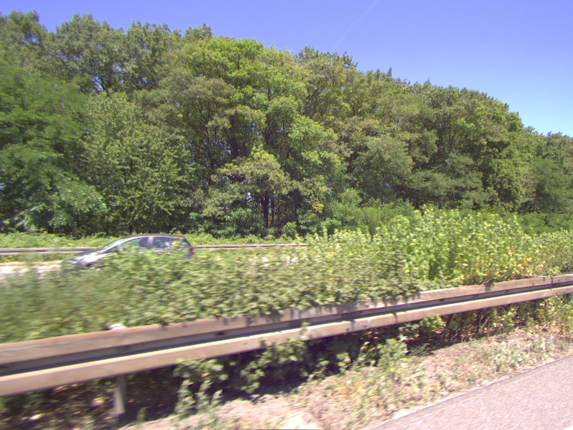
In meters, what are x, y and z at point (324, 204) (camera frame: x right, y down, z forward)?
(3.87, -1.05, 35.63)

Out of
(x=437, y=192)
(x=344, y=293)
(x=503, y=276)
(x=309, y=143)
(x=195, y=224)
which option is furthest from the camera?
(x=437, y=192)

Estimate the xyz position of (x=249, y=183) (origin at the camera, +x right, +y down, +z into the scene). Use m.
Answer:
(-3.05, -2.48, 28.96)

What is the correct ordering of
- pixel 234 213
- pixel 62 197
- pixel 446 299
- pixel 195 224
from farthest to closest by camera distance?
pixel 195 224, pixel 234 213, pixel 62 197, pixel 446 299

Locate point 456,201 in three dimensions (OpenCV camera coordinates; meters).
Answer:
(26.21, -1.91, 54.17)

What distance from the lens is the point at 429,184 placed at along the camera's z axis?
4639cm

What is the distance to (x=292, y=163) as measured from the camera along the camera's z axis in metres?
32.3

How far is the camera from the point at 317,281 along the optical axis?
3272 mm

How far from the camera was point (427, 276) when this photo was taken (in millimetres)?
4550

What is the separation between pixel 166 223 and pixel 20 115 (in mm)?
12517

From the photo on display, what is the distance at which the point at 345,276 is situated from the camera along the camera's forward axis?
3.94m

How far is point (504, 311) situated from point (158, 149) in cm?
2724

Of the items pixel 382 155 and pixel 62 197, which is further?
pixel 382 155

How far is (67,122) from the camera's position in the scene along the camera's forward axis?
24.1 metres

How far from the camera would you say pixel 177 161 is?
29.1 meters

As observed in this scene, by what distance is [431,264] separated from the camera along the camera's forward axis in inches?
179

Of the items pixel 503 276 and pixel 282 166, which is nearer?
pixel 503 276

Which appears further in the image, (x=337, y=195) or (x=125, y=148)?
(x=337, y=195)

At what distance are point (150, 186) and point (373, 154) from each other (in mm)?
21326

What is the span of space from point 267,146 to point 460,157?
27963 millimetres

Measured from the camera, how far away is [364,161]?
128 feet

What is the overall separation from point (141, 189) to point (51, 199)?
794cm

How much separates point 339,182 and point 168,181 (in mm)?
17158
